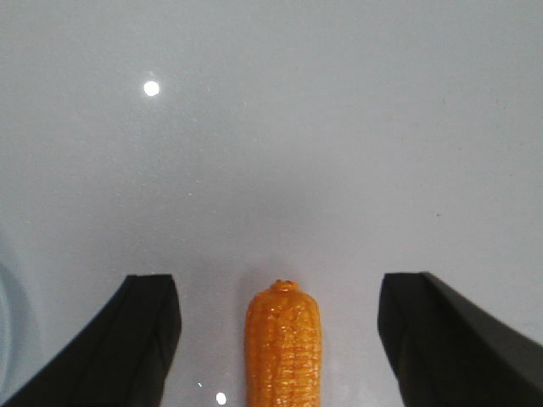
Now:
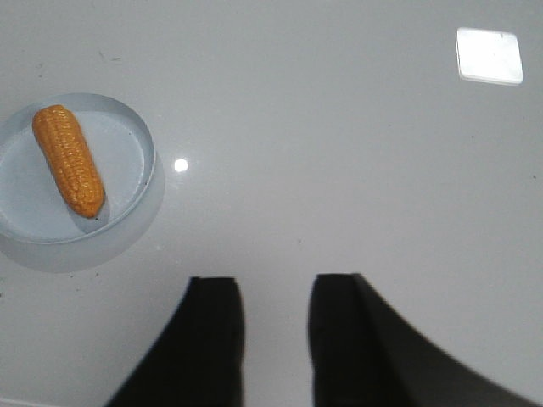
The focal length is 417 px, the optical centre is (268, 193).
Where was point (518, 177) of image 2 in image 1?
out of view
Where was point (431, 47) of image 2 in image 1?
[502, 38]
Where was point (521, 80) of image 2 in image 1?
out of view
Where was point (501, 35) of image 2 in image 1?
out of view
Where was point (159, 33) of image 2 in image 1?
[18, 37]
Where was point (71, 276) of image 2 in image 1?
out of view
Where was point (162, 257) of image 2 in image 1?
out of view
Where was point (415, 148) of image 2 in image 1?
[479, 254]
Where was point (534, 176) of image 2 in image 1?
out of view
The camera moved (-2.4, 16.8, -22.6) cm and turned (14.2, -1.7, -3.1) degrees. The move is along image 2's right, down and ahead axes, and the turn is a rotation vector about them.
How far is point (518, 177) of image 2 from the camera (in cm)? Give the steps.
In image 1: out of view, so can't triangulate
Depth ~ 47.2 cm
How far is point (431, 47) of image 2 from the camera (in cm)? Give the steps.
In image 1: (502, 38)
Lens distortion: small
With the camera's turn undone = (502, 38) rotated by (-14.2, 1.7, 3.1) degrees = (510, 159)
Shift in y = 159 - 47 = 112 px
Pixels from centre = 159 - 193 = -34 px
Depth = (focal length * move down - pixels from centre * move ahead) / shift = (417 * 16.8 - (-34) * (-22.6)) / 112 = (7005.6 - 768.4) / 112 = 6237.2 / 112 = 55.7 cm
